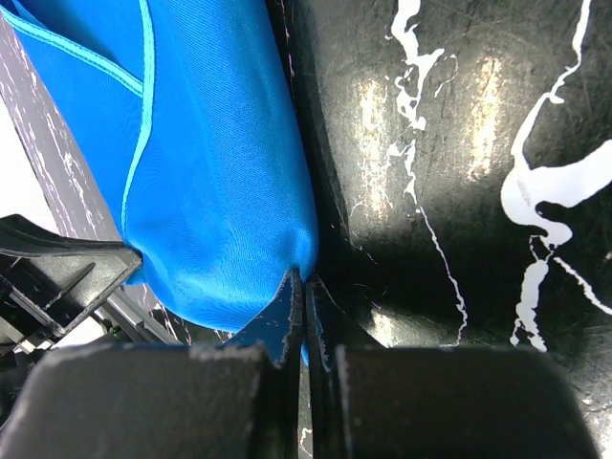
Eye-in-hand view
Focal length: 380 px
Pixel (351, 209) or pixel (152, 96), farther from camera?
pixel (152, 96)
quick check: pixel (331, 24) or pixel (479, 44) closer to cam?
pixel (479, 44)
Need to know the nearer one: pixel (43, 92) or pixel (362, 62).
pixel (362, 62)
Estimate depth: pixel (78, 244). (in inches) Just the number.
11.4
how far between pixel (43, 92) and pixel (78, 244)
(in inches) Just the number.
6.6
